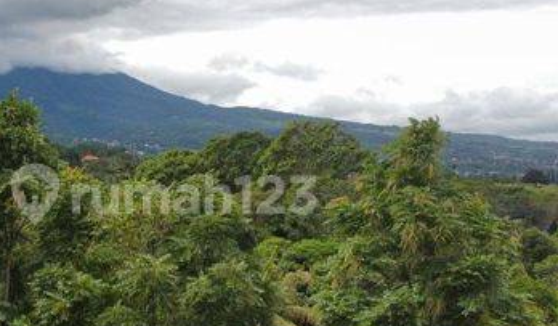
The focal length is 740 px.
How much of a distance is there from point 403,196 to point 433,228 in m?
0.59

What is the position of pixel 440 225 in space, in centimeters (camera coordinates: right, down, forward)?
(184, 73, 893)

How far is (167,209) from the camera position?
37.8ft

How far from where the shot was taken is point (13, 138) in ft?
29.2

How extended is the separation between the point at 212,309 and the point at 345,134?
33.9 meters

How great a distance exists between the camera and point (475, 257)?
880cm

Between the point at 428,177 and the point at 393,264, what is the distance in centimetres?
126

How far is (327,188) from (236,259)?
88.9 ft

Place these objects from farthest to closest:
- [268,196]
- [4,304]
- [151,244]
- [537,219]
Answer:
[537,219] > [268,196] > [151,244] > [4,304]

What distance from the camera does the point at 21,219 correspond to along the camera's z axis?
9257 millimetres

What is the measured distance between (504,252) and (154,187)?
5447 mm

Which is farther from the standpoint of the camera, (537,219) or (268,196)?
(537,219)

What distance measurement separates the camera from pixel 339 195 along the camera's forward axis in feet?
123

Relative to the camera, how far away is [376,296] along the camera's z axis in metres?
9.82

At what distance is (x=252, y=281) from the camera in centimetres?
1059

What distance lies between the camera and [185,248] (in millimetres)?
11004

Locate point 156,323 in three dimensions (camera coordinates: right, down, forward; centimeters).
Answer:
(-150, 198, 892)

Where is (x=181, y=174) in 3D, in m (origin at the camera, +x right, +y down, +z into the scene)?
(-5.12, 0.59, 38.72)

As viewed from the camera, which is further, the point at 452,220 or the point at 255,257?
the point at 255,257

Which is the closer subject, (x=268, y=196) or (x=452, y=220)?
(x=452, y=220)

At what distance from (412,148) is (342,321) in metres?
2.50

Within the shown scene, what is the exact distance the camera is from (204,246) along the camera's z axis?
11.1 meters

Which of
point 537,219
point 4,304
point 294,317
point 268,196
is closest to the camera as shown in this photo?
point 4,304
